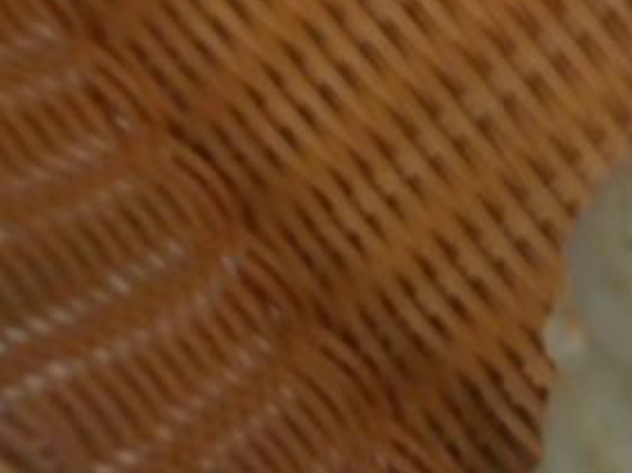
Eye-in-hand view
From this vantage point, how far off is the weave at (203, 156)? Answer: 27.0 cm
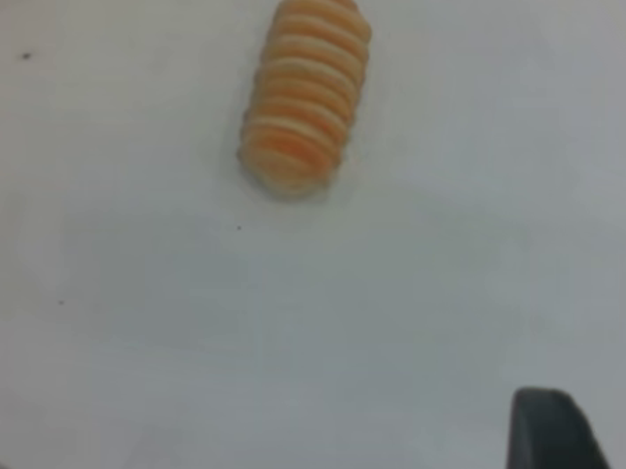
From this vantage point, how far off is the point at (602, 91)? Answer: 56.2 cm
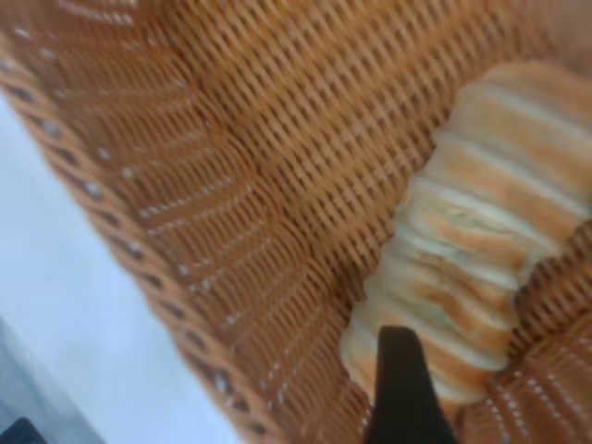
From this vantage point, how far off is the point at (161, 136)? Answer: 23.4 cm
